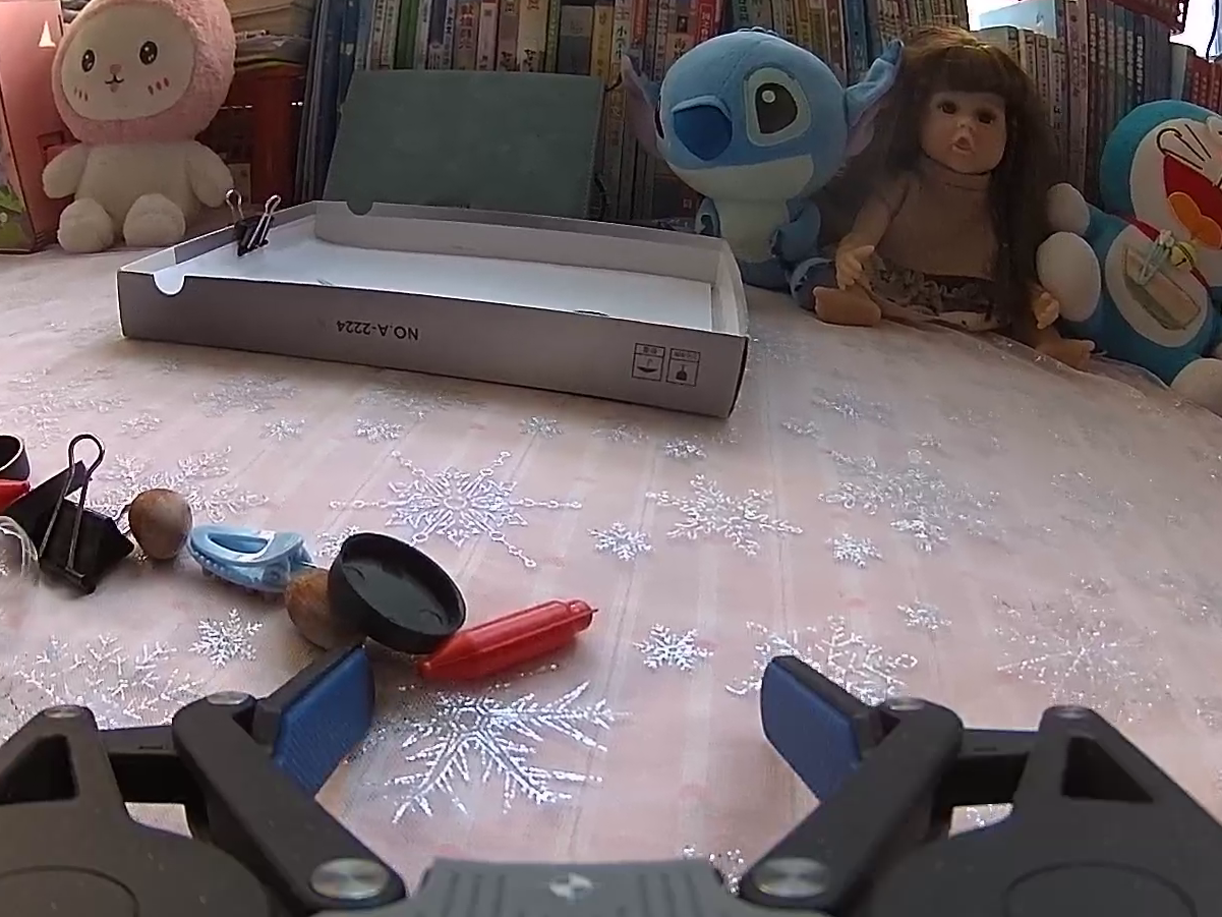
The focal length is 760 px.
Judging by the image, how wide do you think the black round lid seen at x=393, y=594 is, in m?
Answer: Roughly 0.032 m.
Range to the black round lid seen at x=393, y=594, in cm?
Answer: Roughly 17.0 cm.
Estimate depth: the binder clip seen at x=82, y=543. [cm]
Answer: Roughly 17.8 cm.
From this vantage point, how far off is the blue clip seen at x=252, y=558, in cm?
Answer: Roughly 17.9 cm.
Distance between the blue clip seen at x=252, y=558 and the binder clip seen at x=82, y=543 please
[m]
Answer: Roughly 0.055 m.
